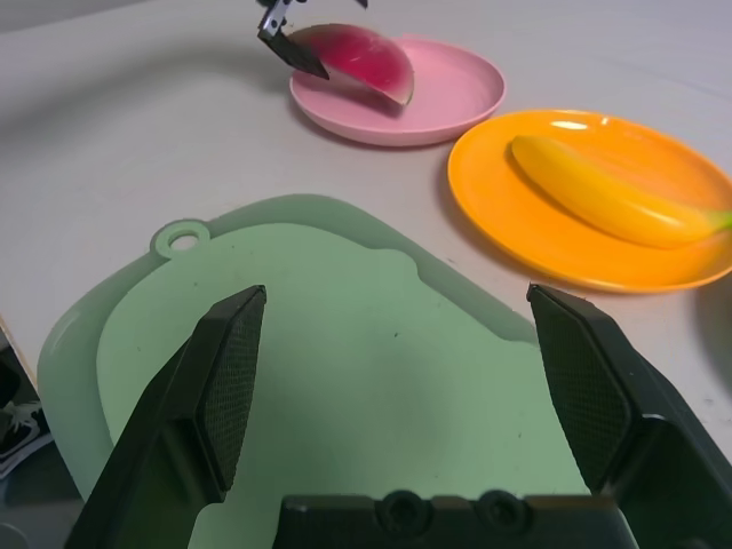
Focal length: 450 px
Find the distance between point [601, 291] and the camera. Tell me briefly.

Point [601, 291] is at a depth of 262 mm.

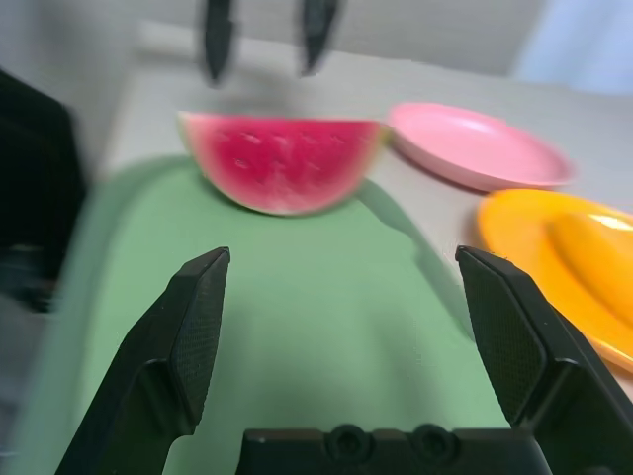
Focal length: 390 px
Find the distance between point [365, 26] and the camera. Tell me briefly.

Point [365, 26] is at a depth of 968 mm.

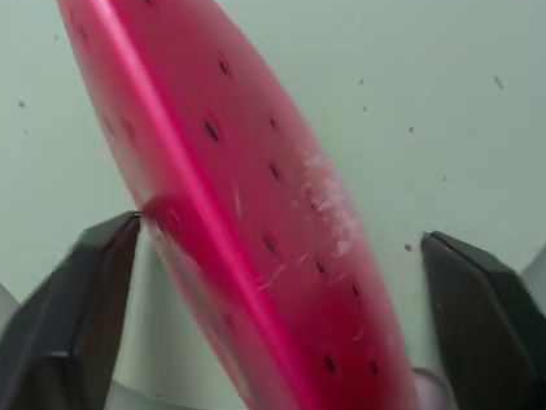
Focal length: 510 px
Find the distance between point [378, 27] and the camera. Tell me briefly.

Point [378, 27] is at a depth of 133 mm.

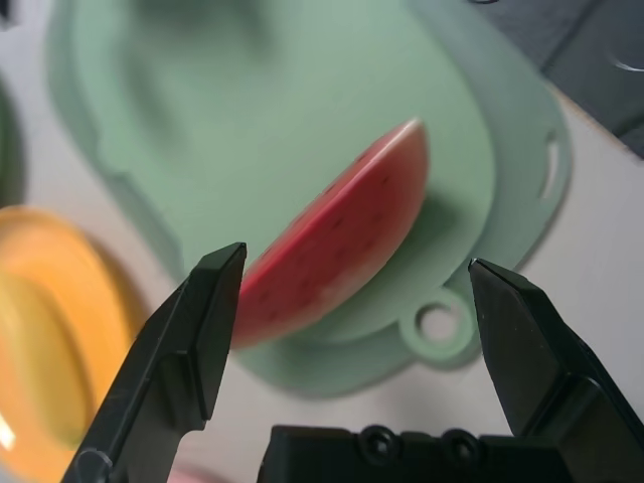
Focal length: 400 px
Find the distance between point [310, 418] and the camera. Tell me briefly.

Point [310, 418] is at a depth of 241 mm.

